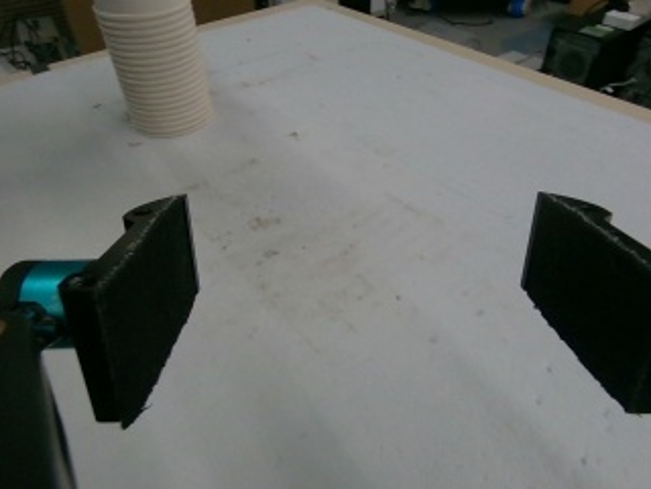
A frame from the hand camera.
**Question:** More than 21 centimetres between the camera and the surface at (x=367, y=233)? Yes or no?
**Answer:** yes

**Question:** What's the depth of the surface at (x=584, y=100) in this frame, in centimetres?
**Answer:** 41.2 centimetres

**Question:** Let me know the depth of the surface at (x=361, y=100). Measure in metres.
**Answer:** 0.427 metres

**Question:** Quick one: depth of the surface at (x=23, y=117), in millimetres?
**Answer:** 418 millimetres

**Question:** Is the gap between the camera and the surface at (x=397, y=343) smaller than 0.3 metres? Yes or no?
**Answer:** yes

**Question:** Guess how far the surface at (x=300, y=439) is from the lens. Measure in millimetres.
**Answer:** 192 millimetres

